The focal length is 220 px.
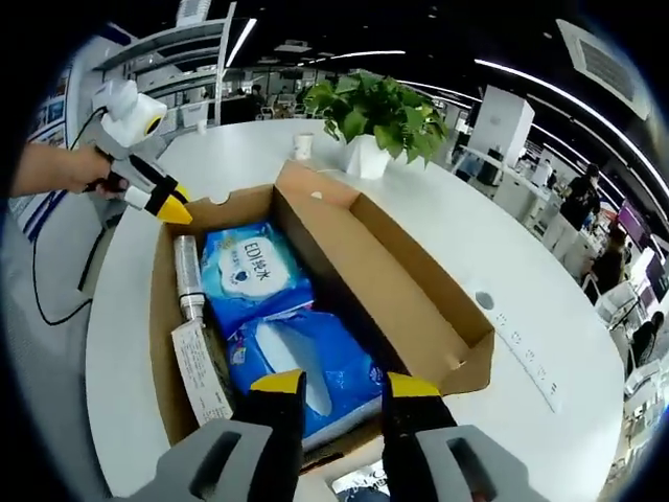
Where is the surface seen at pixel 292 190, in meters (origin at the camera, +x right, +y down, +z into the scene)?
(-0.071, -0.110, 0.289)

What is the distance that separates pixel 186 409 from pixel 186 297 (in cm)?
11.5

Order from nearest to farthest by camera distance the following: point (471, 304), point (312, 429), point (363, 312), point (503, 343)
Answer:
point (312, 429) → point (363, 312) → point (471, 304) → point (503, 343)

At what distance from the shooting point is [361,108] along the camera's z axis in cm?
40.2

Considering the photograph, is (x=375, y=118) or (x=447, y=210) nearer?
(x=375, y=118)

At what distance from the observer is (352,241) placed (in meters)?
0.273

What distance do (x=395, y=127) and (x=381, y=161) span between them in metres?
0.129

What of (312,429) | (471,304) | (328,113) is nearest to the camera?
(312,429)

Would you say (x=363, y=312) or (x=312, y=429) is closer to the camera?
(x=312, y=429)

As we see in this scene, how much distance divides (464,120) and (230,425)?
6.424m

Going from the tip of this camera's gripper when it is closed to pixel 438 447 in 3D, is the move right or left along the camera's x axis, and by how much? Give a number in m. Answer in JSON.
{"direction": "right", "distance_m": 0.017}

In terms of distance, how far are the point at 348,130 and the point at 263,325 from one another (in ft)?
1.334

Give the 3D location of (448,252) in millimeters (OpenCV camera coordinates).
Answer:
(202, -33, 389)

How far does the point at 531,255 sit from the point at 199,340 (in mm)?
761

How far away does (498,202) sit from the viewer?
2350mm

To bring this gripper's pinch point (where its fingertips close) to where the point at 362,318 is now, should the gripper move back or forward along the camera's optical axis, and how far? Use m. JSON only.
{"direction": "forward", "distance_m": 0.032}

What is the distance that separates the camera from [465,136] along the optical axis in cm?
406.1

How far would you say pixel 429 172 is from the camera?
0.783 metres

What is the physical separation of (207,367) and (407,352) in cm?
14.7

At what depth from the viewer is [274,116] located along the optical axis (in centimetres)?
394.0

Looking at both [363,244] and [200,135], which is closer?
[363,244]

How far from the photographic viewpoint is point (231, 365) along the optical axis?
14.1 cm

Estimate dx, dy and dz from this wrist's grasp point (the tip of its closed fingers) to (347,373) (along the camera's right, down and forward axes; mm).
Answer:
(-8, 11, 4)

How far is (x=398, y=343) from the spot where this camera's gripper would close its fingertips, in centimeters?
4.3

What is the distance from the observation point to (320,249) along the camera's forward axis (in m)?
0.197

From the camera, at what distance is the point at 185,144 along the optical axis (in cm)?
72.6

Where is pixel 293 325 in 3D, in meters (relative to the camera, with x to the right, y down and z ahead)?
(-0.039, 0.044, 0.168)
